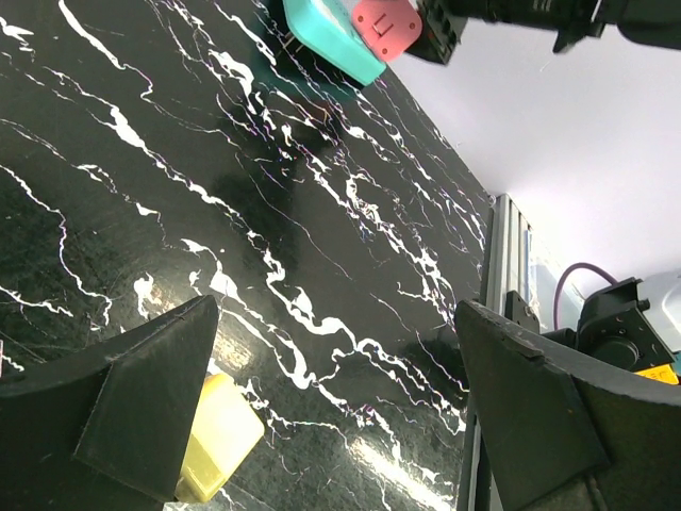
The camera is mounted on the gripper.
<question>From the camera's view, is the claim 'the socket at [325, 37] is not left of the yellow plug at [218, 437]' mistaken?</question>
<answer>no</answer>
<question>Would a person facing the camera see the socket at [325, 37] to the left of the yellow plug at [218, 437]?</question>
<answer>yes</answer>
